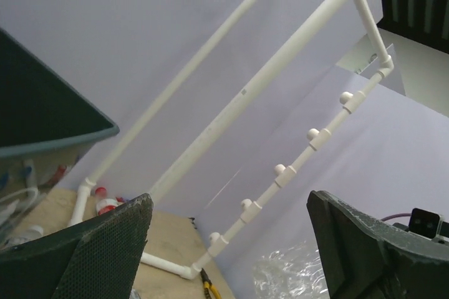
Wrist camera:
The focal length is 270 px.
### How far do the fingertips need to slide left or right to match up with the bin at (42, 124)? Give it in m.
Left by 0.333 m

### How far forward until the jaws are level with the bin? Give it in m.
0.245 m

